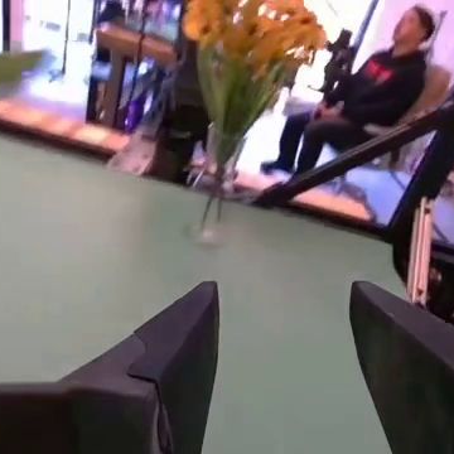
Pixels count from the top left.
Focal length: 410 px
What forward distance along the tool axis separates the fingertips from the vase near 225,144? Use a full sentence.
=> Looking down the gripper's axis, the fingertips are behind the vase near 225,144 by 35.4 centimetres.
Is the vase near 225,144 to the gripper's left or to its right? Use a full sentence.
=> Aligning the TCP with the vase near 225,144 requires a shift to the left.
